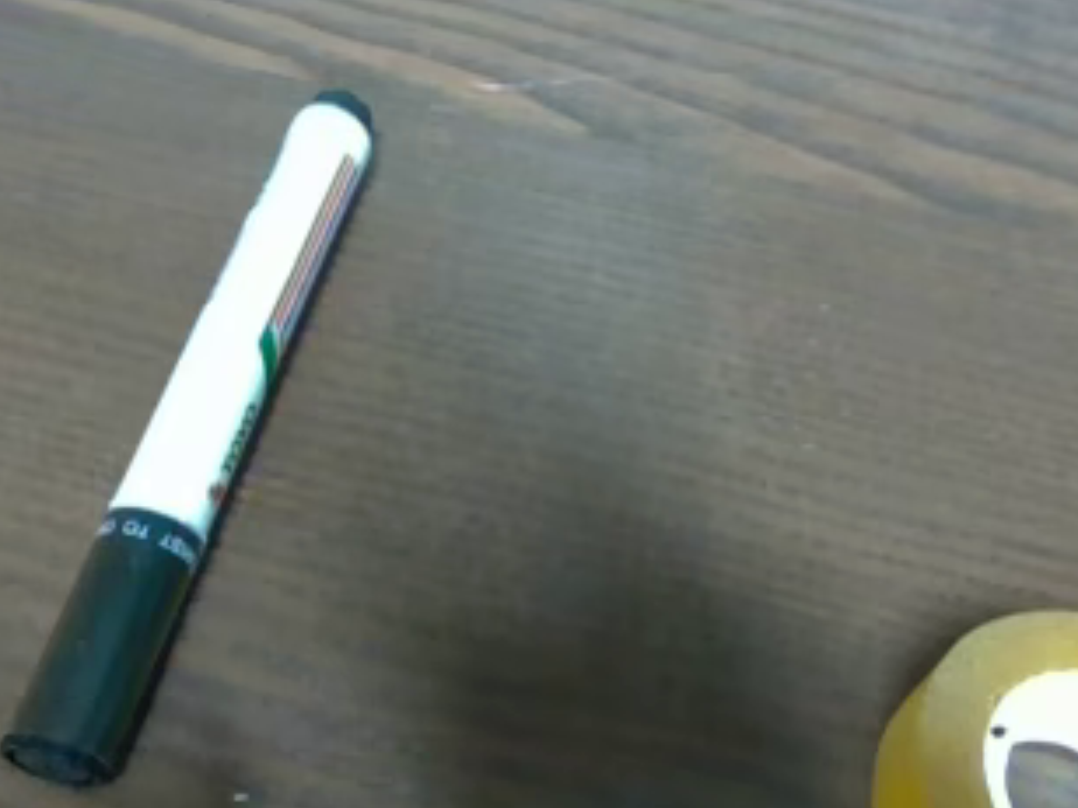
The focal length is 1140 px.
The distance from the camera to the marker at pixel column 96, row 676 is 16.0 cm.
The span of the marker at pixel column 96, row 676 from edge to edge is 1.5 cm.
